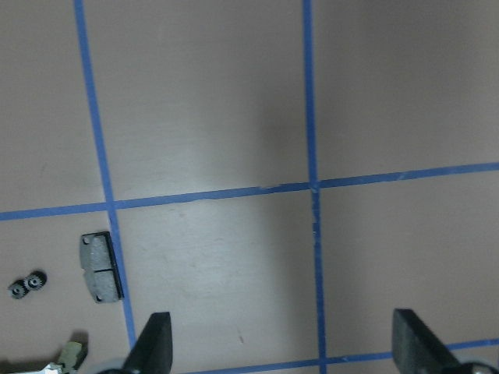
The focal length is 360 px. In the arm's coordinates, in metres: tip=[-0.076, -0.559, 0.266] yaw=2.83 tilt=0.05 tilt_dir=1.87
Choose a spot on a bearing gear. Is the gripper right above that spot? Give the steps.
Bearing gear: at (27, 284)
Spot straight below the gripper: (256, 201)
Offset right in the picture ≈ -0.279 m
Offset up in the picture ≈ -0.091 m
Picture right, in the arm's axes = (cos(yaw), sin(yaw)) = (cos(2.83), sin(2.83)) = (-0.952, 0.307)
Picture up, in the arm's axes = (-sin(yaw), cos(yaw)) = (-0.307, -0.952)
Move = offset right × picture right + offset up × picture up = -0.279 × (-0.952, 0.307) + (-0.091) × (-0.307, -0.952) = (0.294, 0.001) m
Goal = tip + move = (-0.076, -0.559) + (0.294, 0.001) = (0.218, -0.558) m
Length of the move = √(0.294² + 0.001²) = 0.294 m
Lined up (within 0.02 m)? 0.294 ≥ 0.02, so no
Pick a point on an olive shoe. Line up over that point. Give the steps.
Olive shoe: at (74, 353)
Spot straight below the gripper: (256, 201)
Offset right in the picture ≈ -0.228 m
Offset up in the picture ≈ -0.180 m
Picture right, in the arm's axes = (cos(yaw), sin(yaw)) = (cos(2.83), sin(2.83)) = (-0.952, 0.307)
Picture up, in the arm's axes = (-sin(yaw), cos(yaw)) = (-0.307, -0.952)
Move = offset right × picture right + offset up × picture up = -0.228 × (-0.952, 0.307) + (-0.180) × (-0.307, -0.952) = (0.272, 0.101) m
Goal = tip + move = (-0.076, -0.559) + (0.272, 0.101) = (0.196, -0.458) m
Length of the move = √(0.272² + 0.101²) = 0.290 m
Already lined up (within 0.02 m)? 0.290 ≥ 0.02, so no
